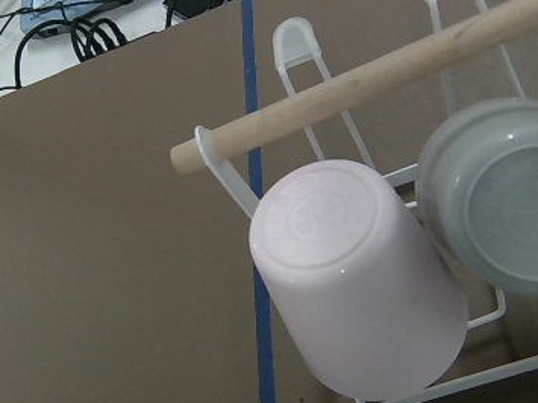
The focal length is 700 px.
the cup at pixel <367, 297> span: 4 inches
